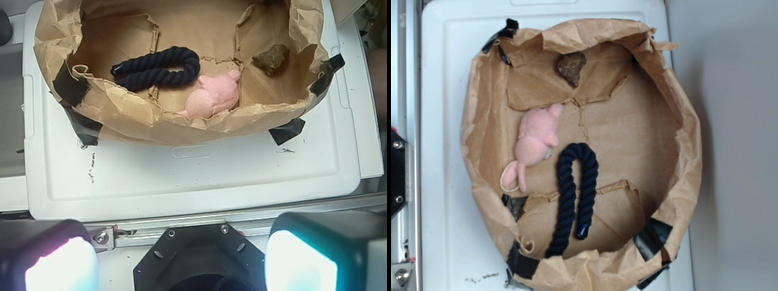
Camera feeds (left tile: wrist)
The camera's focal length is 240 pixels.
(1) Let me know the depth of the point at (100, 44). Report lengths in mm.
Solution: 290 millimeters from the camera.
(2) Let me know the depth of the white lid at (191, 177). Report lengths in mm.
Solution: 282 millimeters from the camera.
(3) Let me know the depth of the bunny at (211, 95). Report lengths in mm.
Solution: 263 millimeters from the camera.
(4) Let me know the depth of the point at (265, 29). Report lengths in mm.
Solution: 301 millimeters from the camera.
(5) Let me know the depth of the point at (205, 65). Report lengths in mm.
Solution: 300 millimeters from the camera.
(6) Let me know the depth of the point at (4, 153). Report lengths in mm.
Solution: 289 millimeters from the camera.
